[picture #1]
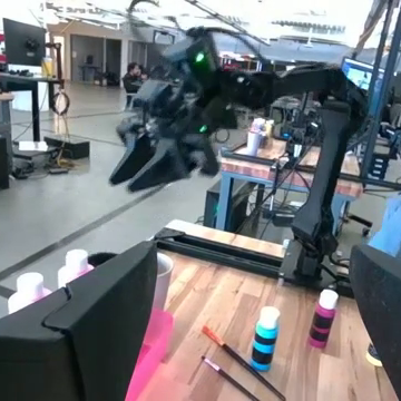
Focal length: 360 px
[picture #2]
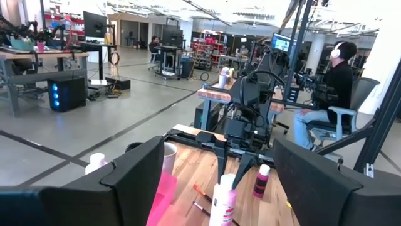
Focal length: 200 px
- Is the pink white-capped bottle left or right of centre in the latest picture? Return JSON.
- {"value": "left"}
